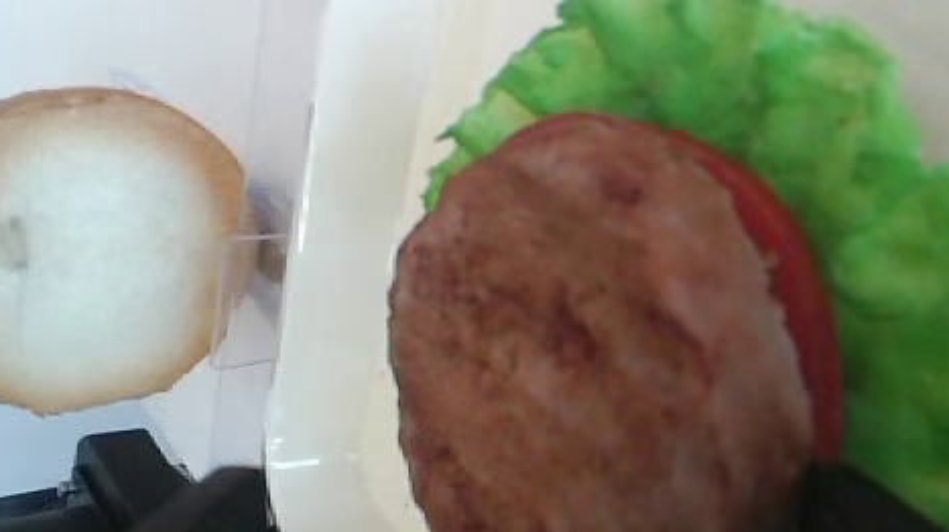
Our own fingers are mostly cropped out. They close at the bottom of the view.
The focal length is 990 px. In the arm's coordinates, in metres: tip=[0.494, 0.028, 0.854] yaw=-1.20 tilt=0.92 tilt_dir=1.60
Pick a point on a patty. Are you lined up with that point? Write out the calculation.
Patty: pixel (594, 459)
Going straight down, the gripper lands at: (573, 517)
Offset right in the image ≈ 0.002 m
Offset up in the image ≈ 0.008 m
Image right, in the arm's axes = (cos(yaw), sin(yaw)) = (cos(-1.20), sin(-1.20)) = (0.362, -0.932)
Image up, in the arm's axes = (-sin(yaw), cos(yaw)) = (0.932, 0.362)
Move = offset right × image right + offset up × image up = 0.002 × (0.362, -0.932) + 0.008 × (0.932, 0.362) = (0.008, 0.001) m
Target = tip + move = (0.494, 0.028) + (0.008, 0.001) = (0.502, 0.029) m
Length of the move = √(0.008² + 0.001²) = 0.008 m
Lined up (within 0.02 m)? 0.008 < 0.02, so yes
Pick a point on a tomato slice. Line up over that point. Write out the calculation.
Tomato slice: pixel (797, 285)
Going straight down, the gripper lands at: (573, 517)
Offset right in the image ≈ 0.010 m
Offset up in the image ≈ 0.029 m
Image right, in the arm's axes = (cos(yaw), sin(yaw)) = (cos(-1.20), sin(-1.20)) = (0.362, -0.932)
Image up, in the arm's axes = (-sin(yaw), cos(yaw)) = (0.932, 0.362)
Move = offset right × image right + offset up × image up = 0.010 × (0.362, -0.932) + 0.029 × (0.932, 0.362) = (0.031, 0.001) m
Target = tip + move = (0.494, 0.028) + (0.031, 0.001) = (0.525, 0.029) m
Length of the move = √(0.031² + 0.001²) = 0.031 m
Lined up to begin with (within 0.02 m)? 0.031 ≥ 0.02, so no
